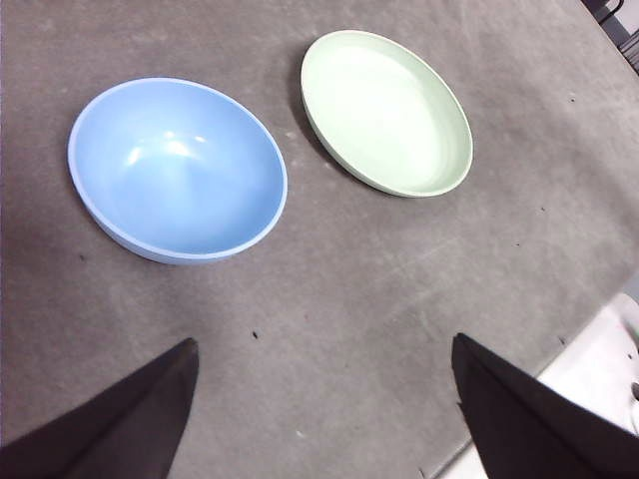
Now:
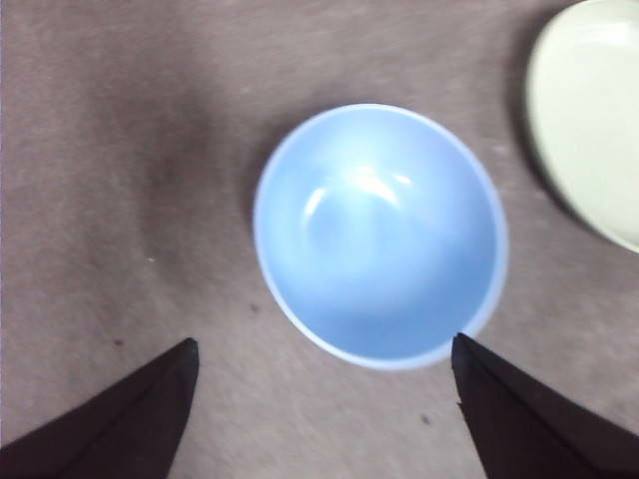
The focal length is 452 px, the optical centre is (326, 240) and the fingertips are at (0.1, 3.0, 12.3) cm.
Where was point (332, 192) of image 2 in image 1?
[147, 154]
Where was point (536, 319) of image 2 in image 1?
[337, 252]
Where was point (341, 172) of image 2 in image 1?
[151, 138]
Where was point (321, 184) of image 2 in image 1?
[135, 145]
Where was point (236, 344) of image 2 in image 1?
[66, 288]
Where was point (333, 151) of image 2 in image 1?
[141, 118]
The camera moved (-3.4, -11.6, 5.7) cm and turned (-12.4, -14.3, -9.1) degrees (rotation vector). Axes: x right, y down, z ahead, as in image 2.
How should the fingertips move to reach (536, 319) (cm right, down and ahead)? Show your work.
In image 1: (337, 252)
Lens distortion: small
Corrected for the turn = (337, 252) rotated by (12.4, 14.3, 9.1) degrees = (460, 163)
Parallax in y = 163 - 319 = -156 px
Pixels from centre = 163 - 240 = -77 px
Depth = (focal length * move down - pixels from centre * move ahead) / parallax = (452 * (-11.6) - (-77) * 5.7) / (-156) = (-5243.2 - (-438.9)) / (-156) = -4804.3 / (-156) = 30.8 cm
Right of the camera = (x - centre x) * depth / focal length = (536 - 326) * 30.8 / 452 = 14.3 cm
Down from the camera = (y - centre y) * depth / focal length = (319 - 240) * 30.8 / 452 = 5.4 cm
Offset = (right, down, depth) - fingertips = (14.3, 5.4, 30.8) - (0.1, 3.0, 12.3) = (14.2, 2.4, 18.5) cm
Between the fingers? no
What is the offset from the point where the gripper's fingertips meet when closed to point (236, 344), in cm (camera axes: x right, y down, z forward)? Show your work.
In image 1: (66, 288)
Lens distortion: small
Corrected for the turn = (66, 288) rotated by (12.4, 14.3, 9.1) degrees = (202, 160)
Parallax in y = 160 - 344 = -184 px
Pixels from centre = 160 - 240 = -80 px
Depth = (focal length * move down - pixels from centre * move ahead) / parallax = (452 * (-11.6) - (-80) * 5.7) / (-184) = (-5243.2 - (-456)) / (-184) = -4787.2 / (-184) = 26.0 cm
Right of the camera = (x - centre x) * depth / focal length = (236 - 326) * 26.0 / 452 = -5.2 cm
Down from the camera = (y - centre y) * depth / focal length = (344 - 240) * 26.0 / 452 = 6.0 cm
Offset = (right, down, depth) - fingertips = (-5.2, 6.0, 26.0) - (0.1, 3.0, 12.3) = (-5.3, 3.0, 13.7) cm
Between the fingers? no
